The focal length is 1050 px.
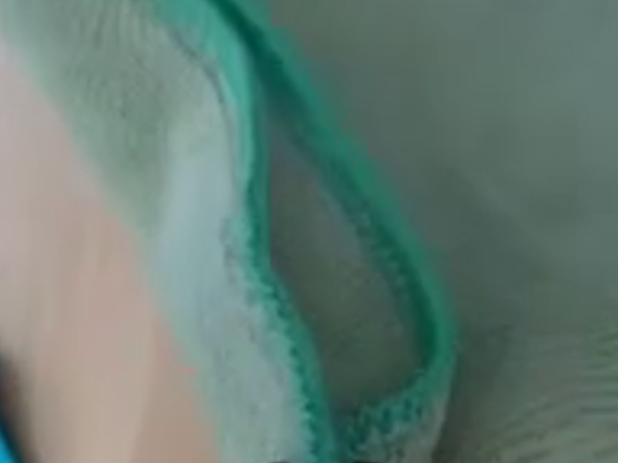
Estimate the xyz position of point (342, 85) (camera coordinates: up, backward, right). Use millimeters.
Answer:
(30, -224, 6)

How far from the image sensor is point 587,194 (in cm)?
20.4

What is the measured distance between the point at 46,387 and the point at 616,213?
16.4cm

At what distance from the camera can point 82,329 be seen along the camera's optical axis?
28.1cm

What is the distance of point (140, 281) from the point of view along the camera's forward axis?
0.889 feet

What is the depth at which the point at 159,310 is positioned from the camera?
26.7 cm

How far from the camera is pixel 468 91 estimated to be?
8.53 inches

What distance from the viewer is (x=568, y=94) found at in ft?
0.68

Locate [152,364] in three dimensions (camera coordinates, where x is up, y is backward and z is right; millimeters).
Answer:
(-35, -267, -41)

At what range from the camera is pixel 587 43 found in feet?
0.68

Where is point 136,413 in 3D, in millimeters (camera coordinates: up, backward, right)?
(-48, -270, -46)

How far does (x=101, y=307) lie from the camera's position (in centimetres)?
27.7

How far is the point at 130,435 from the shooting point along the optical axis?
271 millimetres

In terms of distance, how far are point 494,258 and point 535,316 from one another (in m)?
0.01
